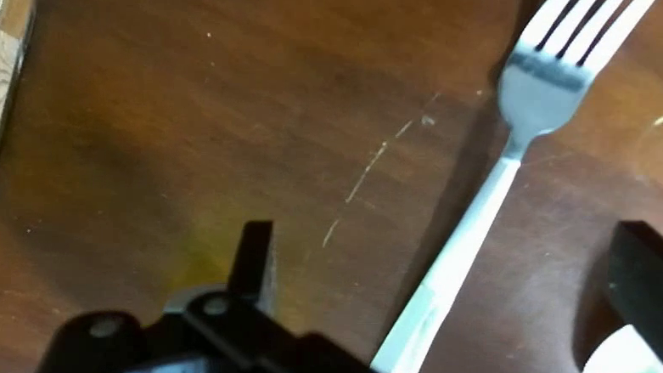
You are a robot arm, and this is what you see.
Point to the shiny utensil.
x=626, y=362
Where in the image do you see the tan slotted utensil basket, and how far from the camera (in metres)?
Not found.
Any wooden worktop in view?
Yes.
